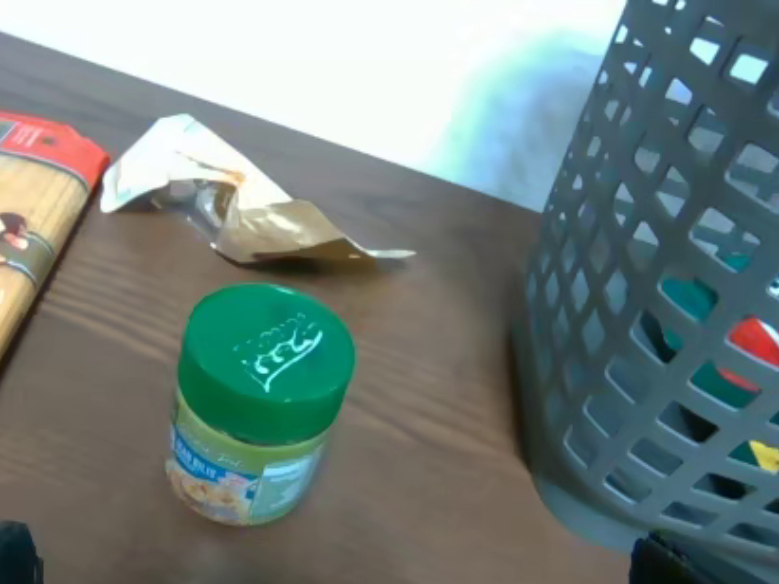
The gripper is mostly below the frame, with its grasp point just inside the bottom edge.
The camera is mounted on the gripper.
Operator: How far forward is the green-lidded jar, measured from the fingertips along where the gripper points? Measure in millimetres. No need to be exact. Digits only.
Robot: 109
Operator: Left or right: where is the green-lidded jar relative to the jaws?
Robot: left
